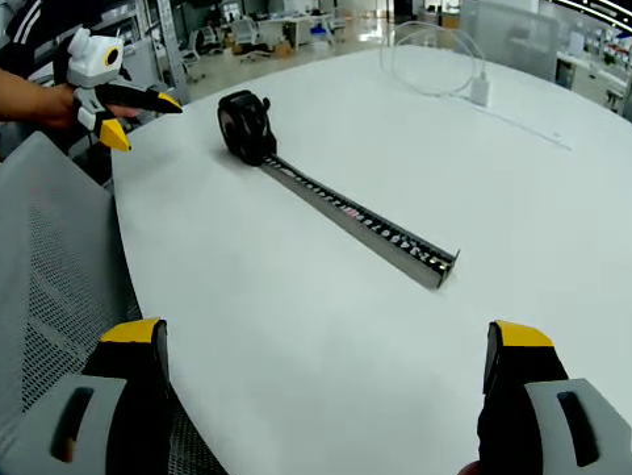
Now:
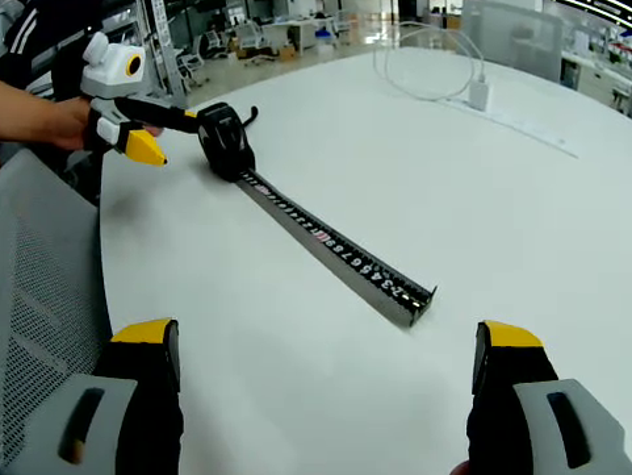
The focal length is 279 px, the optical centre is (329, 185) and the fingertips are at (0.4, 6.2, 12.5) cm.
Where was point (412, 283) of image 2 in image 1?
[437, 249]
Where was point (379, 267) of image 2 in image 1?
[406, 237]
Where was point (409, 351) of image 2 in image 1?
[430, 316]
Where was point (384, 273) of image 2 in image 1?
[411, 241]
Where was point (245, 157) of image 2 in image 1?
[267, 142]
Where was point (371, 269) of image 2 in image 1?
[399, 238]
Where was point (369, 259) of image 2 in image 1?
[397, 231]
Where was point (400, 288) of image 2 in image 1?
[426, 254]
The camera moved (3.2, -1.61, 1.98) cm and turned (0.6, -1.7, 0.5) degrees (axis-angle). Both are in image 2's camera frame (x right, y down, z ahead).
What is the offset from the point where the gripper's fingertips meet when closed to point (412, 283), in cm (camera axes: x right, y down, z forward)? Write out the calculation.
Match in image 1: (437, 249)
Lens distortion: too large to triangulate
Depth ≈ 17.5 cm
Right of the camera ≈ 5.6 cm
Down from the camera ≈ 6.6 cm
Offset = (right, down, depth) - fingertips = (5.6, 6.6, 17.5) - (0.4, 6.2, 12.5) = (5.2, 0.4, 5.0) cm
Would the fingertips close on that exact spot? no
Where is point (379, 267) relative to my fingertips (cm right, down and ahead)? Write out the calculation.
Match in image 1: (406, 237)
Lens distortion: small
Without the rotation = (406, 237) rotated by (-0.6, 1.7, -0.5) degrees = (416, 240)
Shift in x = 416 - 379 = 37 px
Pixels from centre = 416 - 329 = 87 px
Depth = (focal length · move right - pixels from centre · move ahead) / shift = (279 · 3.2 - 87 · 1.98) / 37 = (892.8 - 172.26) / 37 = 720.54 / 37 = 19.5 cm
Right of the camera ≈ 3.6 cm
Down from the camera ≈ 6.0 cm
Offset = (right, down, depth) - fingertips = (3.6, 6.0, 19.5) - (0.4, 6.2, 12.5) = (3.2, -0.2, 7.0) cm
Would the fingertips close on that exact spot? no
